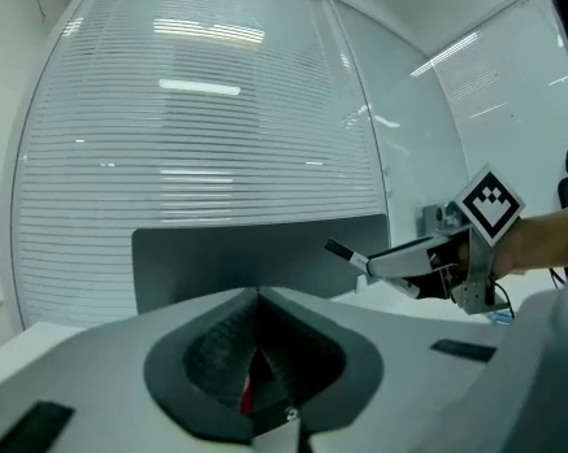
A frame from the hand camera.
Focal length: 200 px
distance from camera to the surface at <251, 209> = 52 cm
the surface at <98, 81> vs the surface at <346, 195> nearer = the surface at <98, 81>
nearer to lens (the surface at <173, 269> / the surface at <317, 157>) = the surface at <173, 269>
the surface at <433, 123> depth from viewpoint = 104 cm
